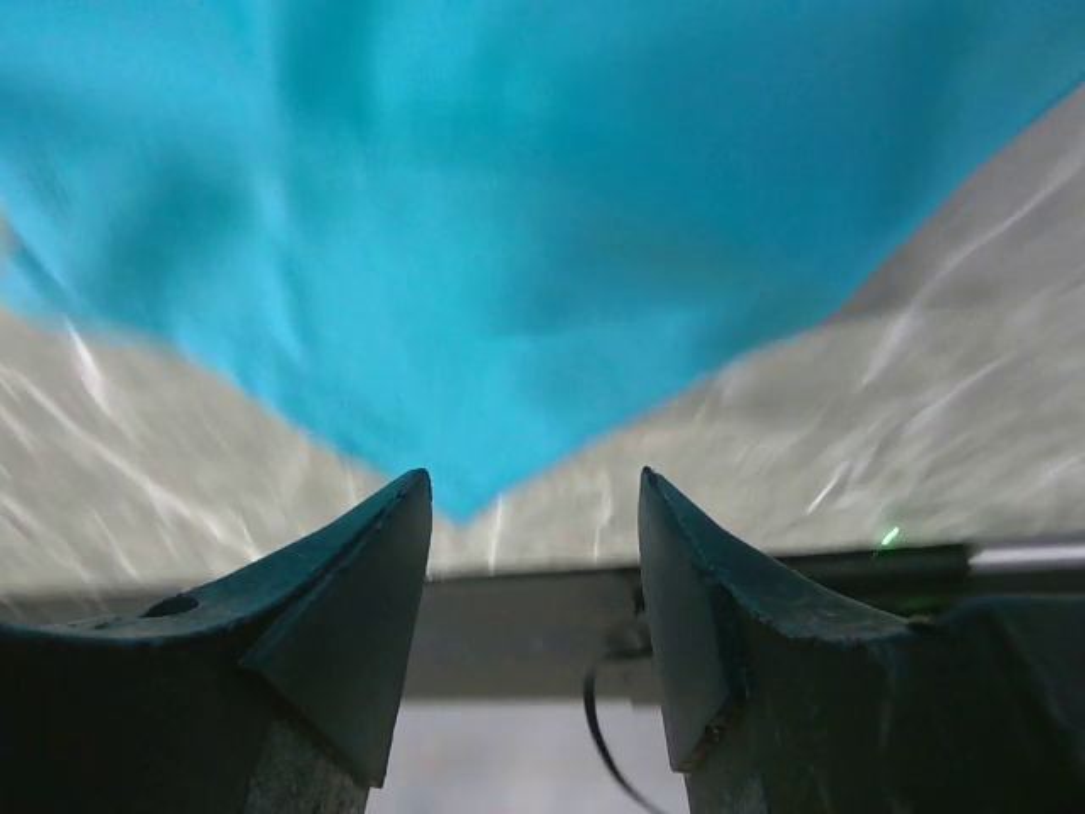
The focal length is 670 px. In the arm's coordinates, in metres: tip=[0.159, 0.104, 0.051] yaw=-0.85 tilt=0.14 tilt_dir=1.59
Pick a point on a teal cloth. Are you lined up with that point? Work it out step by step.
Teal cloth: pixel (465, 229)
Spot straight below the gripper: (553, 361)
Error right in the picture ≈ -0.020 m
Error up in the picture ≈ 0.039 m
Picture right, in the arm's axes = (cos(yaw), sin(yaw)) = (cos(-0.85), sin(-0.85)) = (0.660, -0.751)
Picture up, in the arm's axes = (-sin(yaw), cos(yaw)) = (0.751, 0.660)
Move = error right × picture right + error up × picture up = -0.020 × (0.660, -0.751) + 0.039 × (0.751, 0.660) = (0.016, 0.041) m
Goal = tip + move = (0.159, 0.104) + (0.016, 0.041) = (0.175, 0.145) m
Distance to move = √(0.016² + 0.041²) = 0.044 m
Lined up (within 0.02 m)? 0.044 ≥ 0.02, so no
